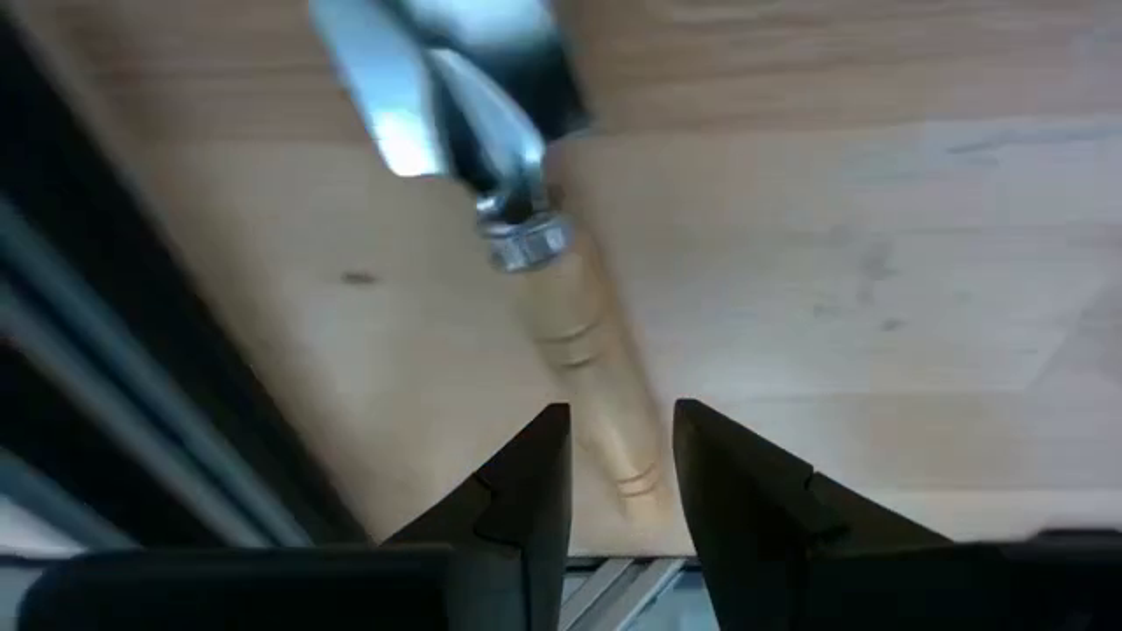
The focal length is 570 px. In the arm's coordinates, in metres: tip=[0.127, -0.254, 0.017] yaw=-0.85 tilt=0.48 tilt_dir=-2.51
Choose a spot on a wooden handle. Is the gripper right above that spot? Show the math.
Wooden handle: at (596, 379)
Going straight down, the gripper lands at: (617, 355)
Error right in the picture ≈ -0.004 m
Error up in the picture ≈ -0.006 m
Picture right, in the arm's axes = (cos(yaw), sin(yaw)) = (cos(-0.85), sin(-0.85)) = (0.660, -0.751)
Picture up, in the arm's axes = (-sin(yaw), cos(yaw)) = (0.751, 0.660)
Move = error right × picture right + error up × picture up = -0.004 × (0.660, -0.751) + (-0.006) × (0.751, 0.660) = (-0.007, -0.001) m
Target = tip + move = (0.127, -0.254) + (-0.007, -0.001) = (0.120, -0.255) m
Distance to move = √((-0.007)² + (-0.001)²) = 0.007 m
Lined up (within 0.02 m)? 0.007 < 0.02, so yes
